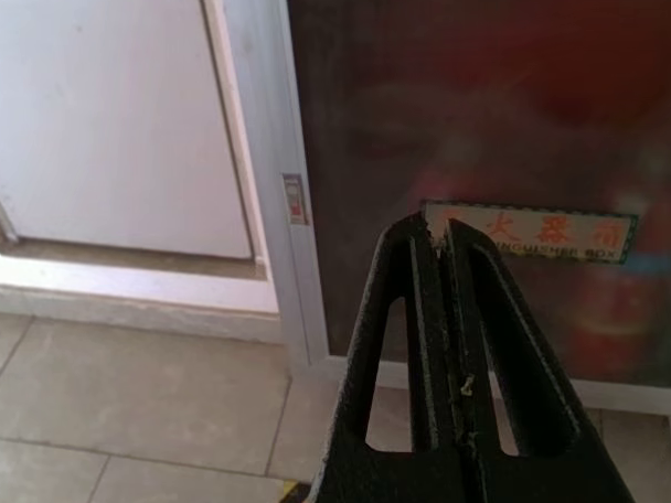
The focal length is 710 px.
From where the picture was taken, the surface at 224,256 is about 140.0 centimetres away.
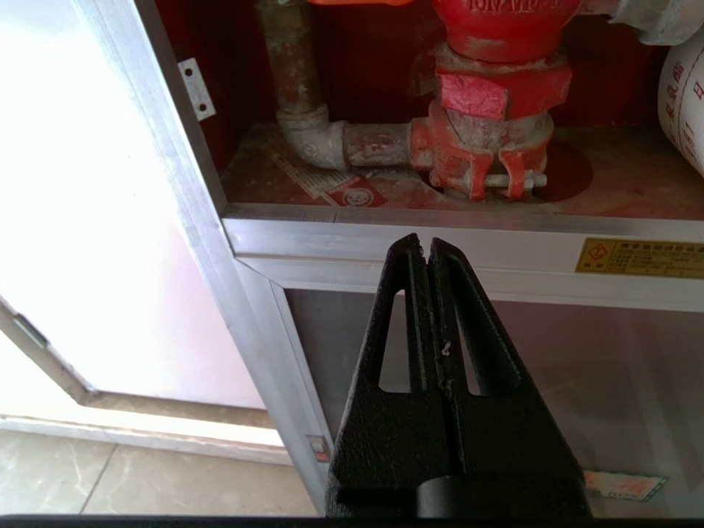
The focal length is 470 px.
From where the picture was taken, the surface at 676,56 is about 31.3 centimetres away.
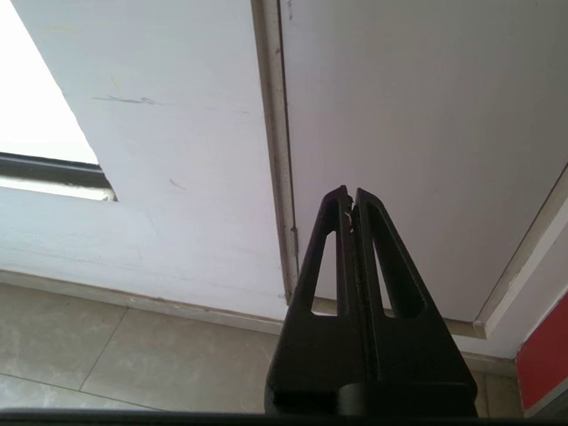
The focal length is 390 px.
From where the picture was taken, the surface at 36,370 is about 122.7 centimetres away.
